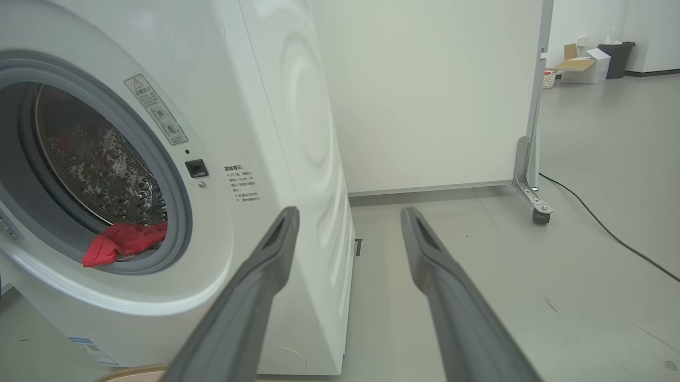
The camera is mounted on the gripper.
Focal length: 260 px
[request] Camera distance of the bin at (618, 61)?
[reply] 2409 mm.
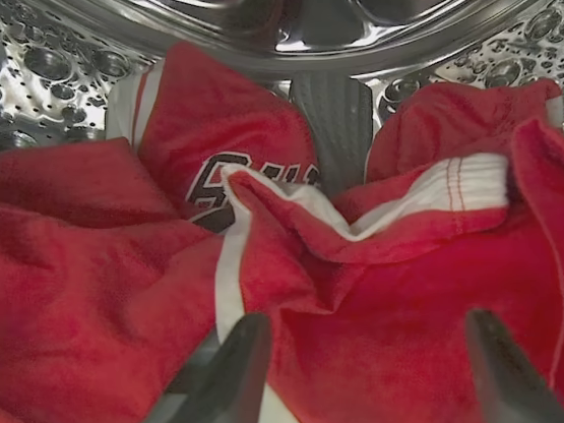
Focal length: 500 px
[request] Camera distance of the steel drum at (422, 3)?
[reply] 367 mm.
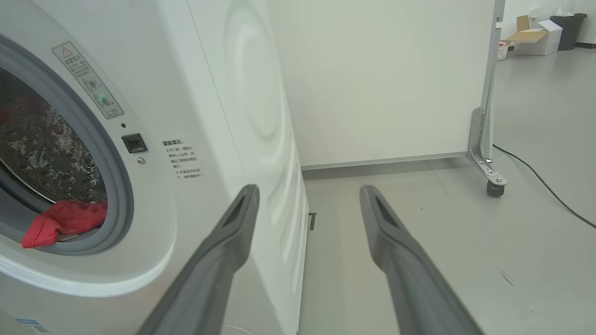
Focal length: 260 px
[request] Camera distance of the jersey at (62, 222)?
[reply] 413 mm.
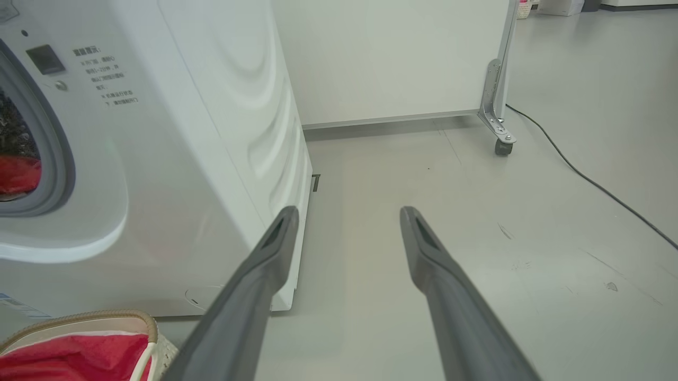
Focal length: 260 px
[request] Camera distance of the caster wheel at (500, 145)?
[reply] 762 mm.
